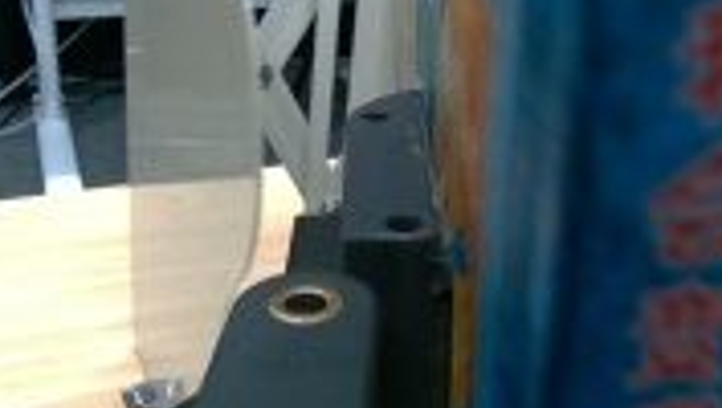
How far does the camera sit from point column 609, row 222? -> ~4 cm
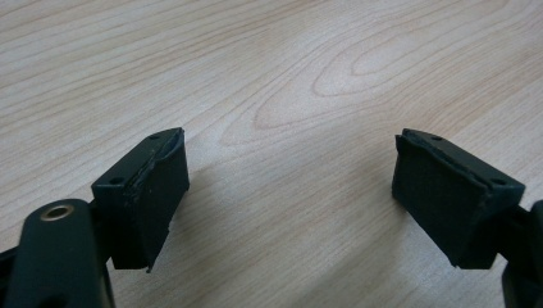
How far does the camera sit from point column 24, row 212? -> ~11 cm
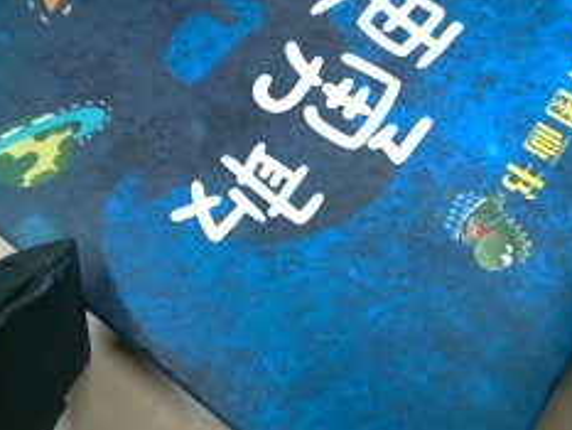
How far does the camera sit from point column 35, row 1? -> ~13 cm
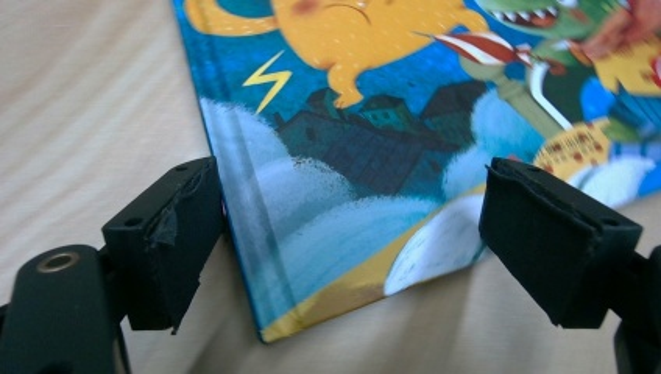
How far does the camera sit from point column 272, row 256? -> ~9 cm
